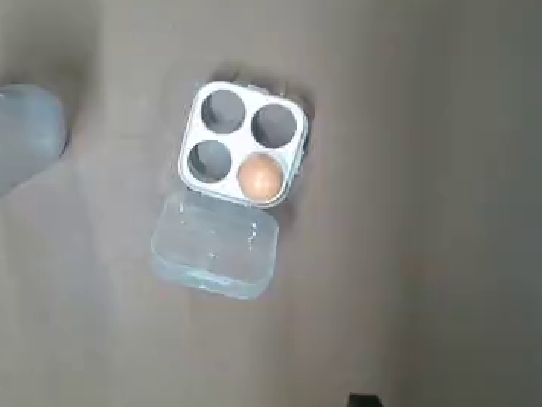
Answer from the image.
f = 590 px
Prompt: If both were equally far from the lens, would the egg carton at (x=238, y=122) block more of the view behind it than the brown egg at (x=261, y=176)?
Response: Yes.

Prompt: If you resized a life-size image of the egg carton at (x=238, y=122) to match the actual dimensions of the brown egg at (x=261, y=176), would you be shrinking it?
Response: Yes.

